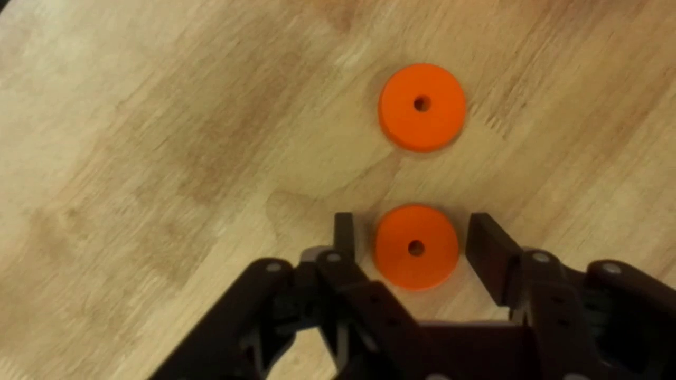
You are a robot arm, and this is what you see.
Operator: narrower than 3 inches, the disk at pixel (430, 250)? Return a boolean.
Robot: True
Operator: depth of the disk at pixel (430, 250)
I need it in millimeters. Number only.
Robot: 161
